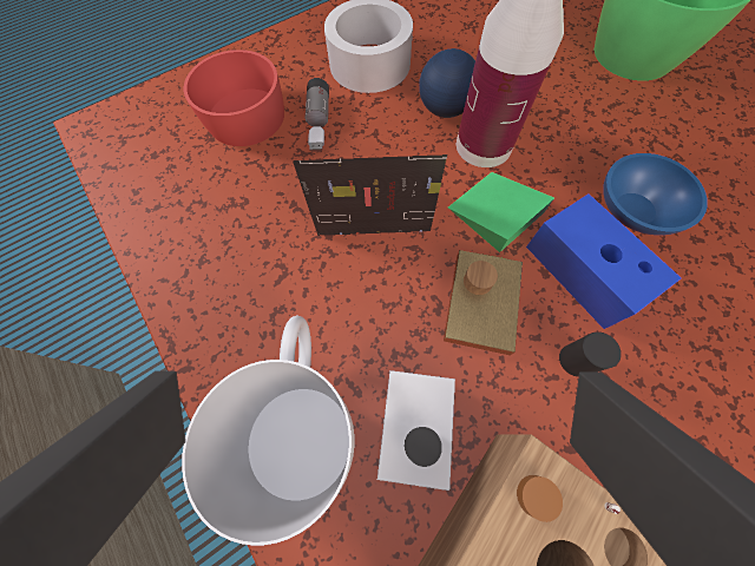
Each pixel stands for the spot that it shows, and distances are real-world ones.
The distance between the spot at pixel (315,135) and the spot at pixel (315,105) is 1.2 in.
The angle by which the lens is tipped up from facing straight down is 23°.
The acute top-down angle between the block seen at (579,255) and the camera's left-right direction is 56°.
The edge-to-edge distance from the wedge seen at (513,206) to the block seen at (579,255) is 0.5 in.
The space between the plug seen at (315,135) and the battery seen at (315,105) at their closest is 0.2 in.
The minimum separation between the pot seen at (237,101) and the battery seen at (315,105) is 1.0 in.
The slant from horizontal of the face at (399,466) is 0°.
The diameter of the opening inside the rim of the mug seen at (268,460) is 3.7 in.
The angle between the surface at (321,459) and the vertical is 90°.
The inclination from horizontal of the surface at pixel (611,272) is 0°.
